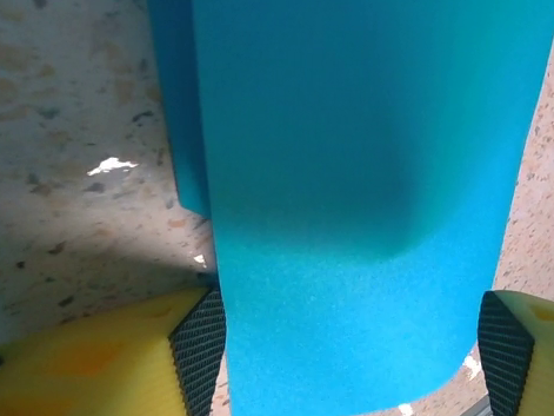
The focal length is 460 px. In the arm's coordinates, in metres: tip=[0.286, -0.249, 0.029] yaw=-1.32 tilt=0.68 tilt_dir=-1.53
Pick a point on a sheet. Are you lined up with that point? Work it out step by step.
Sheet: pixel (356, 96)
Going straight down, the gripper lands at: (316, 273)
Error right in the picture ~ 0.012 m
Error up in the picture ~ 0.039 m
Picture right, in the arm's axes = (cos(yaw), sin(yaw)) = (cos(-1.32), sin(-1.32)) = (0.248, -0.969)
Picture up, in the arm's axes = (-sin(yaw), cos(yaw)) = (0.969, 0.248)
Move = error right * picture right + error up * picture up = 0.012 * (0.248, -0.969) + 0.039 * (0.969, 0.248) = (0.041, -0.002) m
Goal = tip + move = (0.286, -0.249) + (0.041, -0.002) = (0.327, -0.251) m
Length of the move = sqrt(0.041**2 + (-0.002)**2) = 0.041 m
Lined up (within 0.02 m)? 0.041 >= 0.02, so no
